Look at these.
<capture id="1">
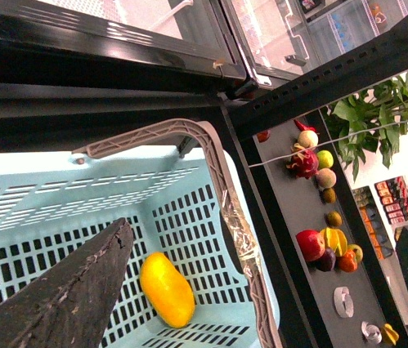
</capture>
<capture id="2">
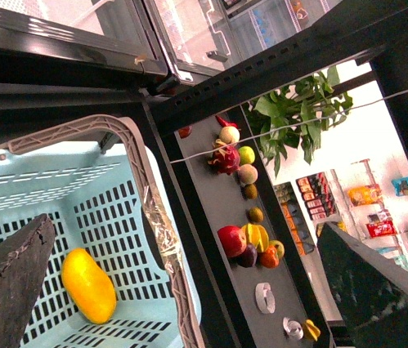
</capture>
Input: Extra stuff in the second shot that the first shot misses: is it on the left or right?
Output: Right
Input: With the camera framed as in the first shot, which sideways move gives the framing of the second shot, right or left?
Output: Right
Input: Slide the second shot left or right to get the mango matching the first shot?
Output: Right
